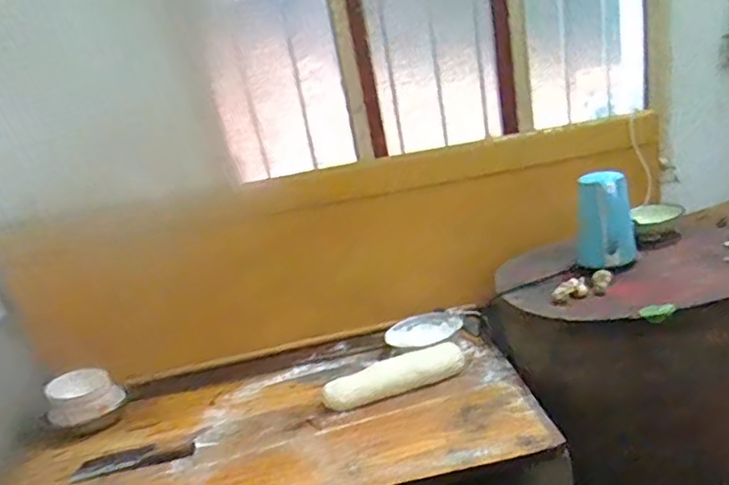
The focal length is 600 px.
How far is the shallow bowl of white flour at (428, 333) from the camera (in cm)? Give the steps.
Edges: (384, 339), (464, 322)
True size ≈ 23.1 cm
Size in pixels = √((464 - 384)² + (339 - 322)²) = 82 px
Distance from the camera = focal length · true size / size in pixels = 600 · 23.1 / 82 = 169.0 cm
